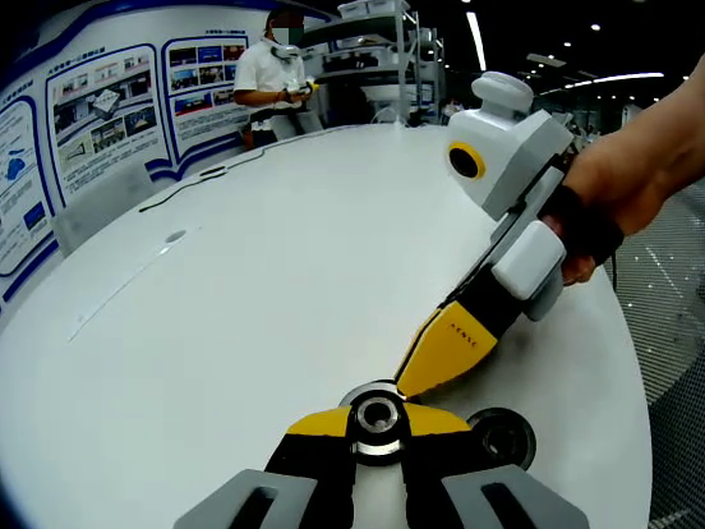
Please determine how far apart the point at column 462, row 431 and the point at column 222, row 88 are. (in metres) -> 2.77 m
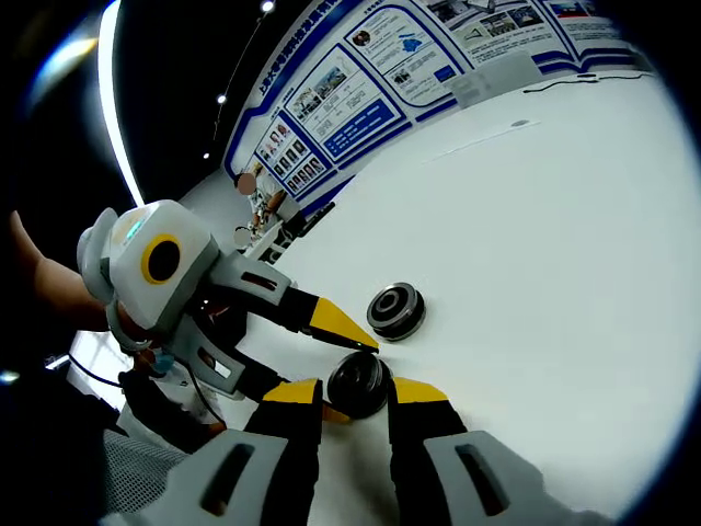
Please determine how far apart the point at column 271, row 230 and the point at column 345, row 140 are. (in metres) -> 1.36 m
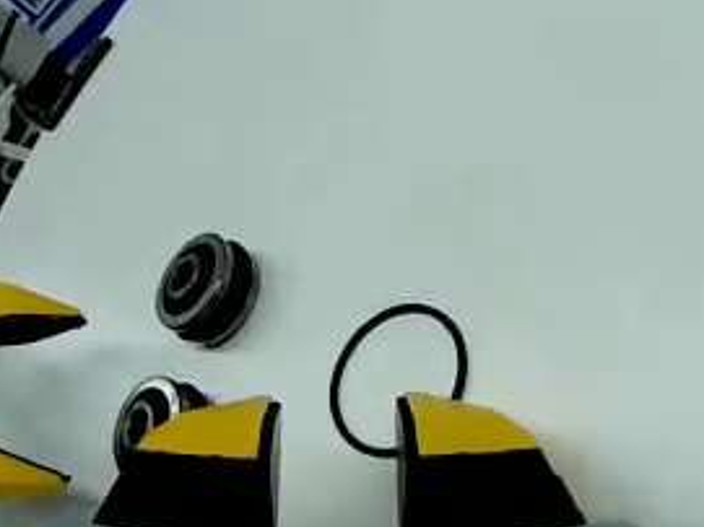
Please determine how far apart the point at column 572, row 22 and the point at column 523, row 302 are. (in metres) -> 0.10 m
